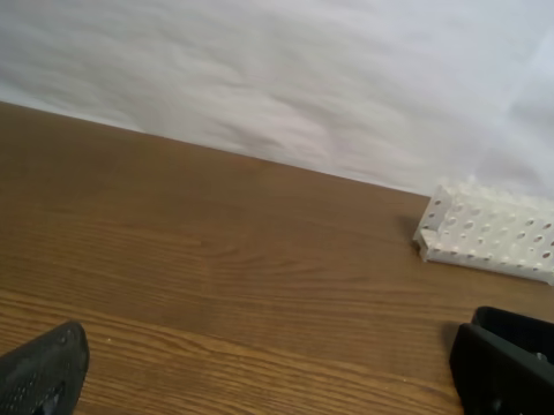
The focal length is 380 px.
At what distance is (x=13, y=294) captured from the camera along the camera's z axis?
29.8 centimetres

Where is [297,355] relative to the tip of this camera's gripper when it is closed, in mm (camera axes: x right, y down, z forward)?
(19, 86, 211)

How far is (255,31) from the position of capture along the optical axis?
0.544 metres

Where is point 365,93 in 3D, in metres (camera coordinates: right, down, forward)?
(0.134, -0.173, 0.573)

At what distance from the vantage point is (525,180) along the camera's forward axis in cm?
61.9

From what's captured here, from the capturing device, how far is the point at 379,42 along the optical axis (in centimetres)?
53.6

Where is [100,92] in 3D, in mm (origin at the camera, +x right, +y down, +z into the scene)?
(-293, -191, 612)

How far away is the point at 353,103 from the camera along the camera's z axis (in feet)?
1.908

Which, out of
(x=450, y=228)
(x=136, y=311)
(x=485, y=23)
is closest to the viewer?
(x=136, y=311)

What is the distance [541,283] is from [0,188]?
0.667m

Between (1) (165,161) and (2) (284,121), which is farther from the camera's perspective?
(2) (284,121)

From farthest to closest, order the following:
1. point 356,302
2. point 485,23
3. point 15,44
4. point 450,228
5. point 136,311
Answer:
point 15,44 > point 485,23 > point 450,228 > point 356,302 > point 136,311

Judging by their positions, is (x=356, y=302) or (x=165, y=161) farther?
(x=165, y=161)

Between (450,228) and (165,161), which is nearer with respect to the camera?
(450,228)

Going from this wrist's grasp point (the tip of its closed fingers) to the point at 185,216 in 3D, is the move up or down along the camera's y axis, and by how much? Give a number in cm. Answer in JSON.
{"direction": "up", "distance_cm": 2.6}

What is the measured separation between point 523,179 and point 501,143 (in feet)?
0.256

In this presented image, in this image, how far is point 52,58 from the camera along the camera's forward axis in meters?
0.593

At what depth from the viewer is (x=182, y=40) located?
0.558 metres

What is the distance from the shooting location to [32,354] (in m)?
0.077

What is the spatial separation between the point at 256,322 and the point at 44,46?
0.566 m

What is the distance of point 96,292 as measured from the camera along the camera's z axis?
318 millimetres

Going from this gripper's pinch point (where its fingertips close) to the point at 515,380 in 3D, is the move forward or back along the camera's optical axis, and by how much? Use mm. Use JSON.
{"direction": "back", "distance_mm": 25}

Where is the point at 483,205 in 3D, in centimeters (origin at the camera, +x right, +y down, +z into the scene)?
(23.9, -0.2, 43.9)

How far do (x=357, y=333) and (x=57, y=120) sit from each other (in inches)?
22.78

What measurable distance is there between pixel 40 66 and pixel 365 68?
522 millimetres

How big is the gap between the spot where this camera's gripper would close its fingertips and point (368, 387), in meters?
0.236

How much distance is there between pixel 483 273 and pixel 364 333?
0.724 feet
